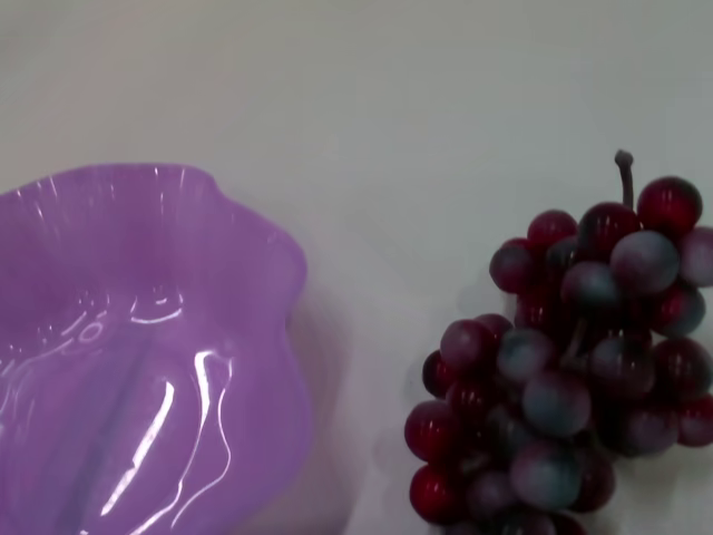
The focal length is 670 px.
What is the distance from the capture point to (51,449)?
294 mm

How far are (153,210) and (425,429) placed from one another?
165mm

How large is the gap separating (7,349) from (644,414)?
27.9 centimetres

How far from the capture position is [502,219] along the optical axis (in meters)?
0.309

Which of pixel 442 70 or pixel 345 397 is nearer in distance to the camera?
pixel 345 397

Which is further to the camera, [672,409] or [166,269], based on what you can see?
[166,269]

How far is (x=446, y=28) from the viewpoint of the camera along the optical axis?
403 millimetres

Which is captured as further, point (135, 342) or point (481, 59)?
point (481, 59)

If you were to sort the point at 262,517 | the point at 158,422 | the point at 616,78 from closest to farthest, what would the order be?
the point at 262,517 → the point at 158,422 → the point at 616,78

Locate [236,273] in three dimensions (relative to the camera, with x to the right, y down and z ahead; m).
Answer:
(-0.054, 0.002, 0.288)

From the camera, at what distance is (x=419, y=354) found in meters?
0.278

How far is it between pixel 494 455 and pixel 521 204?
5.44 inches

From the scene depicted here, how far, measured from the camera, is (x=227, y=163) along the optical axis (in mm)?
378

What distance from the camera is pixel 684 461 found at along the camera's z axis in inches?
9.09

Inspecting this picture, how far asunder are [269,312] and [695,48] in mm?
255

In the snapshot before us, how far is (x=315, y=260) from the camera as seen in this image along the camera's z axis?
0.321 m

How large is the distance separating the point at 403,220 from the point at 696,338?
13.5cm

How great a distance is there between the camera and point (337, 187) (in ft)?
1.136

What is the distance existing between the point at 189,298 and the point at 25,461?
9.8 cm

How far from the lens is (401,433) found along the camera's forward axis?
0.853 ft

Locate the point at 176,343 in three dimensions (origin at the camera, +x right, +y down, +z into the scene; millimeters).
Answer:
(-86, 34, 310)

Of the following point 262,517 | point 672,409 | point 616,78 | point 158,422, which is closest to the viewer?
point 672,409

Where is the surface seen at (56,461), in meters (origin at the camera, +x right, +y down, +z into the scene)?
(-0.131, 0.082, 0.290)
